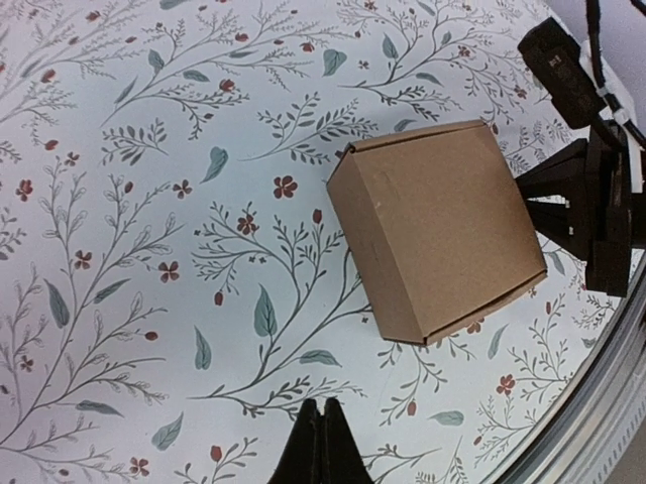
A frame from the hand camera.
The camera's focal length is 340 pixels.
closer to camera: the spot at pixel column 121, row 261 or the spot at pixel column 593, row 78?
spot at pixel column 593, row 78

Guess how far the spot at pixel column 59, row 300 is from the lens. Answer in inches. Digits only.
7.1

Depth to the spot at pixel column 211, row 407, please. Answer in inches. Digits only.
7.4

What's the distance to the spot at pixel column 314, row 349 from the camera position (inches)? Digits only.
8.2

